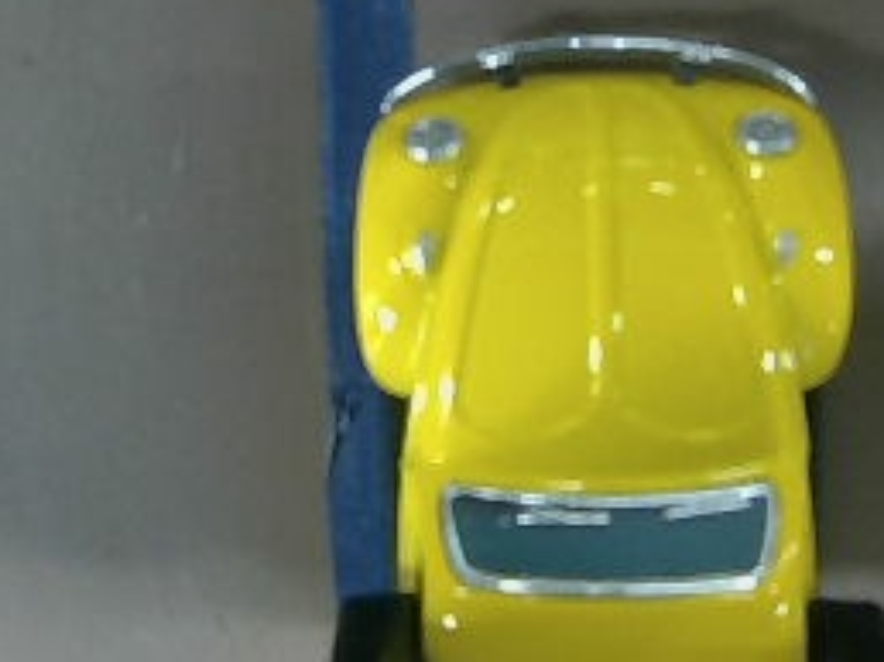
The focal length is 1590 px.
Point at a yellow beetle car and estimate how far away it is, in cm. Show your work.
Pixel: (601, 224)
Edge pixels: (402, 488), (810, 488)
Apparent size = 810 − 402 = 408 px
True size ≈ 3.5 cm
Distance = focal length × true size ÷ apparent size = 1590 × 3.5 ÷ 408 = 13.6 cm
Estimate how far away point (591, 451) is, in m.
0.136
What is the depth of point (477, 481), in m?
0.137
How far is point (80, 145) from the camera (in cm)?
17.1
